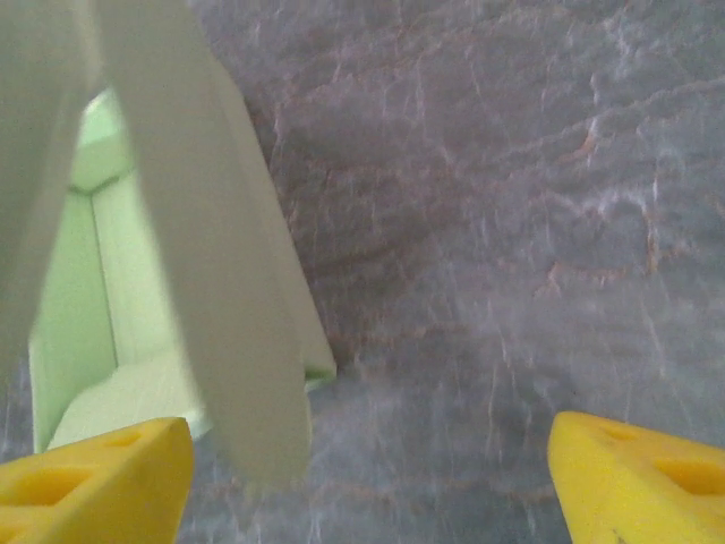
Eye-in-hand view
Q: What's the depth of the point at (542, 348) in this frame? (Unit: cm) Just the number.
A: 15
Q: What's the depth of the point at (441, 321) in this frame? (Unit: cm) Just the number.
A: 16
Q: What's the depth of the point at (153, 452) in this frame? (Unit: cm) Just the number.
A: 8
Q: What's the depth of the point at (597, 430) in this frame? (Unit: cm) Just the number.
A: 8
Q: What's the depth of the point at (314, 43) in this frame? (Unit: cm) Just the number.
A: 22
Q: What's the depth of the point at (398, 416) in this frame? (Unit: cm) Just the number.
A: 16
